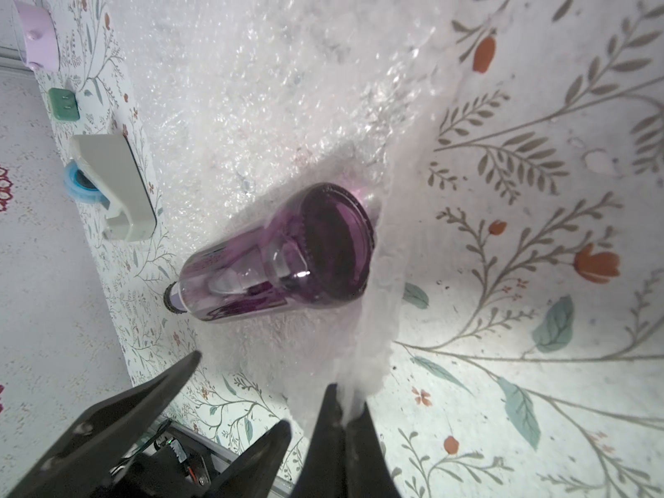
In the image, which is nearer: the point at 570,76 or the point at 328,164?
the point at 570,76

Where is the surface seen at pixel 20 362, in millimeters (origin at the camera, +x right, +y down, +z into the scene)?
(-594, 202, 567)

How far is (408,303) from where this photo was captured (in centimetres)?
14.3

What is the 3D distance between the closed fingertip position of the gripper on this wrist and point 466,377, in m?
0.070

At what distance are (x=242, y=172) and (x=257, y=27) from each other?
85 millimetres

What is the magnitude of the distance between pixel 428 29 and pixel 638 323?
0.125 m

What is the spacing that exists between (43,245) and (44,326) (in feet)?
0.510

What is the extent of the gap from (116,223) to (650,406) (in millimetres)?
427

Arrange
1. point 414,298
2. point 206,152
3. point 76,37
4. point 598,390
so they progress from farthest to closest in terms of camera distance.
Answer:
point 76,37, point 206,152, point 414,298, point 598,390

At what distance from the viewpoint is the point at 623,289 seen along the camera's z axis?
89mm

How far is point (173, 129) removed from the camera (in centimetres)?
26.5

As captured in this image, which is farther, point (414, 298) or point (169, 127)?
point (169, 127)

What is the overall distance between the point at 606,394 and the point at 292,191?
172 mm

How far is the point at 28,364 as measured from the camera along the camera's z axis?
1.882 feet

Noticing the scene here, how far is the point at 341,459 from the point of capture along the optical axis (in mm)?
69

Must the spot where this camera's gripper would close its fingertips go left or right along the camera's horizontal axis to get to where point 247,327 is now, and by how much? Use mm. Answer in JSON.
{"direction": "left", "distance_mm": 80}

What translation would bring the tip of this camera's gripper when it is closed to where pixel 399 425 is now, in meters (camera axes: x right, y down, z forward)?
(0.035, 0.049, 0.070)

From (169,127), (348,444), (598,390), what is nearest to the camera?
(348,444)

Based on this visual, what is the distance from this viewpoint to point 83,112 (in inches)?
17.25

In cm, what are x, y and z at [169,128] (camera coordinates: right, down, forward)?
(-15.3, -10.7, 27.0)

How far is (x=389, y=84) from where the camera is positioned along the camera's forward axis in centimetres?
12.5

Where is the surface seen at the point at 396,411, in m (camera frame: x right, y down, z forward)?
(0.039, 0.089, 0.165)

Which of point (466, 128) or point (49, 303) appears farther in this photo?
point (49, 303)

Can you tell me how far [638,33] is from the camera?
0.245 ft

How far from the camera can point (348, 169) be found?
14.9 cm

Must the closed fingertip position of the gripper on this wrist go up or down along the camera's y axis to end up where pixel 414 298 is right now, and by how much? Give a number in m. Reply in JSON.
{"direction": "up", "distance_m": 0.026}

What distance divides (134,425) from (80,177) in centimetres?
29.6
